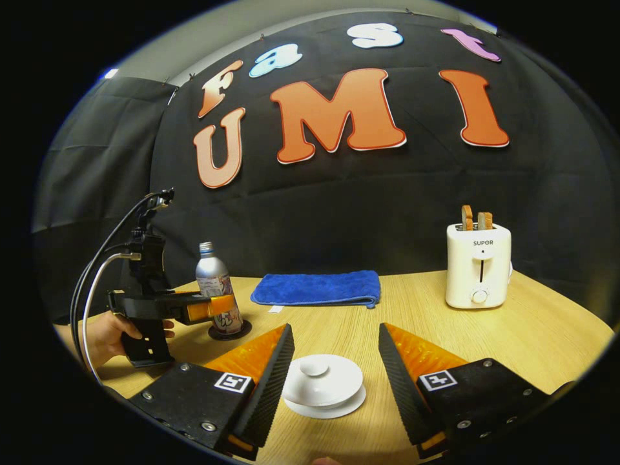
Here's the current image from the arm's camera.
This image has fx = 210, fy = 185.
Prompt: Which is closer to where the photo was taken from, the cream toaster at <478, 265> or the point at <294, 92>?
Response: The cream toaster at <478, 265>.

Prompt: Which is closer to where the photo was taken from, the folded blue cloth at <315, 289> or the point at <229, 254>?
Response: The folded blue cloth at <315, 289>.

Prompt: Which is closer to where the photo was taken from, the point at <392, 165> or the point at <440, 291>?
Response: The point at <440, 291>.

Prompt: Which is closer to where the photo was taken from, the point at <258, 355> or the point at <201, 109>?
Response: The point at <258, 355>.

